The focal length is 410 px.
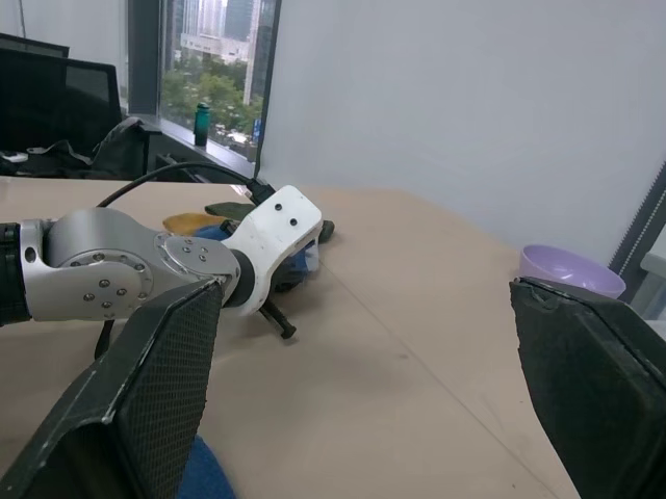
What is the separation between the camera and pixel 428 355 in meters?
0.372

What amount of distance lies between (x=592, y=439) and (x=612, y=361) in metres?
0.015

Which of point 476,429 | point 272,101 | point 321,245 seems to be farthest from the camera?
point 272,101

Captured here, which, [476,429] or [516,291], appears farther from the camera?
[476,429]

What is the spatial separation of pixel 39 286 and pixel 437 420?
0.892 ft

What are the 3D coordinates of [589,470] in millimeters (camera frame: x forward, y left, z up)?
(69, -45, -38)

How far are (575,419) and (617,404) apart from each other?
0.012 meters

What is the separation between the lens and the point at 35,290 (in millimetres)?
208

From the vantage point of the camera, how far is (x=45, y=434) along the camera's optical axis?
0.056 metres

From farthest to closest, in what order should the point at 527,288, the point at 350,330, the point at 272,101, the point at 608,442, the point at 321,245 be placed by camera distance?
the point at 272,101
the point at 321,245
the point at 350,330
the point at 527,288
the point at 608,442

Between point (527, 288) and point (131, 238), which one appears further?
point (131, 238)

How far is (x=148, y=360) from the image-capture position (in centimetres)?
6.4

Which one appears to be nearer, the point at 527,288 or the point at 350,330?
the point at 527,288

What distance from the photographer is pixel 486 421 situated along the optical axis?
31.2 cm

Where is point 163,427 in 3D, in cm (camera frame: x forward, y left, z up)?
(6.7, 2.7, -2.9)

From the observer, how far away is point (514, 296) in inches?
3.81

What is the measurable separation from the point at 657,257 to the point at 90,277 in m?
0.759

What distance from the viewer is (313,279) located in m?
0.457

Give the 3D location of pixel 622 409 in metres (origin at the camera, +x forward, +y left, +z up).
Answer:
(0.062, -0.045, -0.024)

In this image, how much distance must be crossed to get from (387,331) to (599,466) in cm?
32.9

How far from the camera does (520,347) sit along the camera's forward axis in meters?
0.094

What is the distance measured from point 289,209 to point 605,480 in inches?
10.85

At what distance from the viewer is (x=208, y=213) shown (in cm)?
56.3
